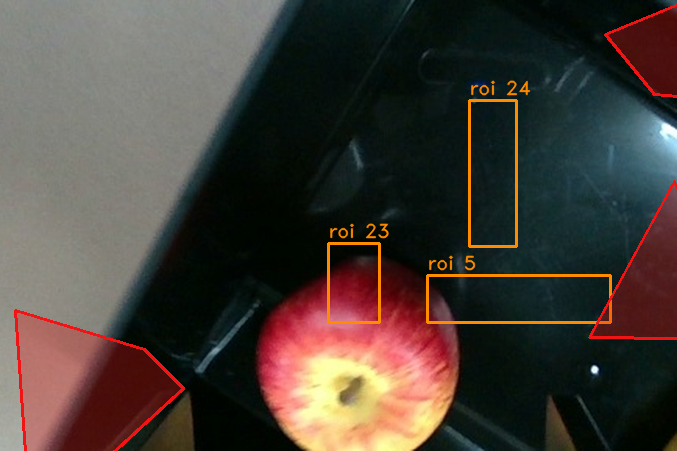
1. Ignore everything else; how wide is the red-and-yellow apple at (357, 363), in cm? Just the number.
7.3
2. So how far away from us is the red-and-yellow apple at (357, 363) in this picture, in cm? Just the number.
20.3
